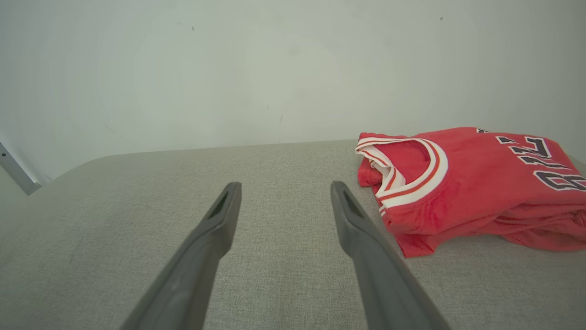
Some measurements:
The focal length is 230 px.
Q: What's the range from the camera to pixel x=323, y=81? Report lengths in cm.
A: approx. 56.2 cm
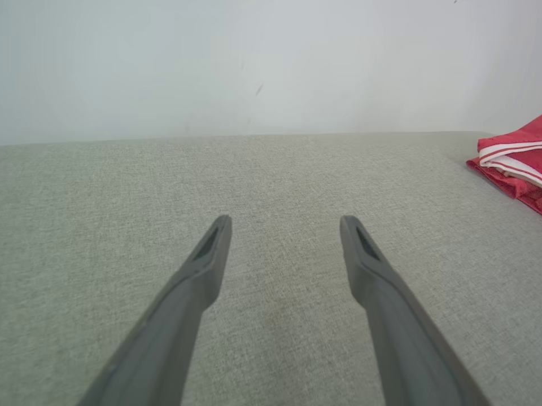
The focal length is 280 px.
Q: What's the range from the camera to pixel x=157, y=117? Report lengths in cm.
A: approx. 42.9 cm
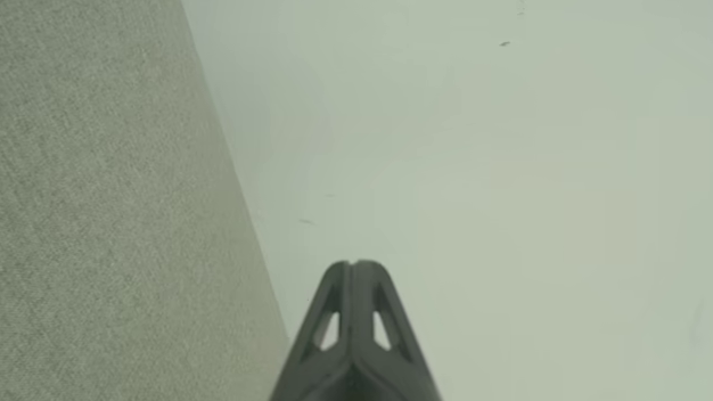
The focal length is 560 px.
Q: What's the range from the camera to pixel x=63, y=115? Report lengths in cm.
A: approx. 20.5 cm
